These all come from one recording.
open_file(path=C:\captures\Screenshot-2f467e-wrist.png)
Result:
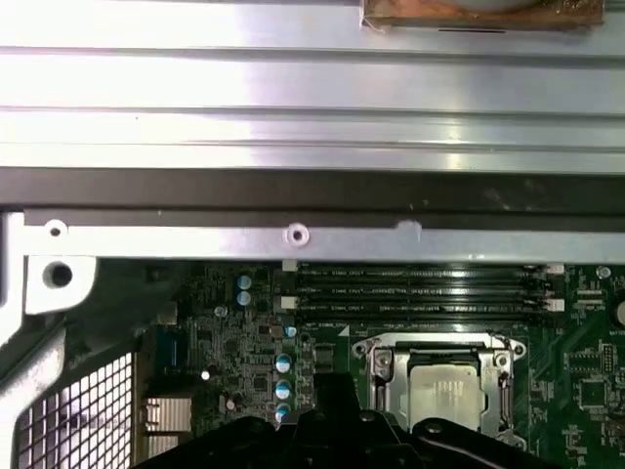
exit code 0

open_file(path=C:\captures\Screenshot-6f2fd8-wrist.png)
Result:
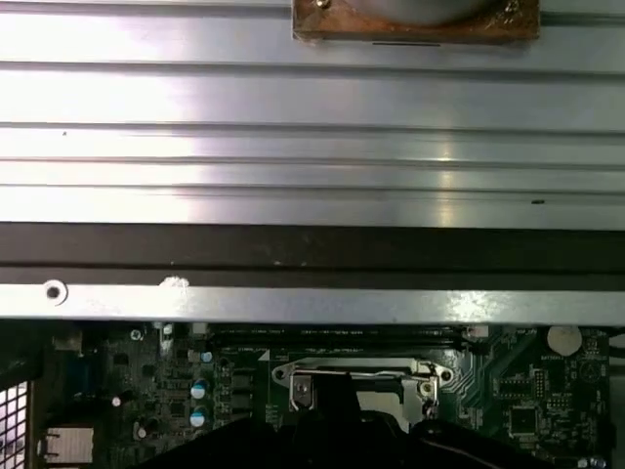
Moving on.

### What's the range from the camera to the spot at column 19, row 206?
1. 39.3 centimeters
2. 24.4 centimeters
2. 24.4 centimeters

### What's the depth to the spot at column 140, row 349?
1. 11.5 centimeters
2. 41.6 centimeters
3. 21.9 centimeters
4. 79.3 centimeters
3. 21.9 centimeters

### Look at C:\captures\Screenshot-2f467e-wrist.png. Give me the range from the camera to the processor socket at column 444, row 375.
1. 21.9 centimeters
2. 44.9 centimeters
1. 21.9 centimeters

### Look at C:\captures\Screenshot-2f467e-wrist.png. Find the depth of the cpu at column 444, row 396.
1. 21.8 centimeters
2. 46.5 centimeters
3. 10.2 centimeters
1. 21.8 centimeters

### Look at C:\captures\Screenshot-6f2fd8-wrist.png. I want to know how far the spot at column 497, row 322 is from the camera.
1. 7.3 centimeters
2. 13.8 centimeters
1. 7.3 centimeters

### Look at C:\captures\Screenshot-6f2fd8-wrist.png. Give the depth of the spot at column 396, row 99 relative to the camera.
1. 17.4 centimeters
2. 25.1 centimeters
2. 25.1 centimeters

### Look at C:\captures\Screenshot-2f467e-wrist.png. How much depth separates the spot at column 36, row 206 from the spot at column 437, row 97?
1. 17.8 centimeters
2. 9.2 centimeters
1. 17.8 centimeters

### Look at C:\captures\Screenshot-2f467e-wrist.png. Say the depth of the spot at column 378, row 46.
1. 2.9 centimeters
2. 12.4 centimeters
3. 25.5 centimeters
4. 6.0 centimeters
3. 25.5 centimeters

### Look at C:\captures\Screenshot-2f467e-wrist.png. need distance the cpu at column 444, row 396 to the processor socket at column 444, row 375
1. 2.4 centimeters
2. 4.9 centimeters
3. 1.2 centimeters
3. 1.2 centimeters

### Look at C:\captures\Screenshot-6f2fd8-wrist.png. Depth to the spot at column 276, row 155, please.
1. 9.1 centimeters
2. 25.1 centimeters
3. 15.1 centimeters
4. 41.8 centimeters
2. 25.1 centimeters

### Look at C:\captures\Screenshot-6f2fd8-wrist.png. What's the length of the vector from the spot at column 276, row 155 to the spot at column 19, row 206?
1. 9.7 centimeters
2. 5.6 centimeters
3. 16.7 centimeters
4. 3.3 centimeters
3. 16.7 centimeters

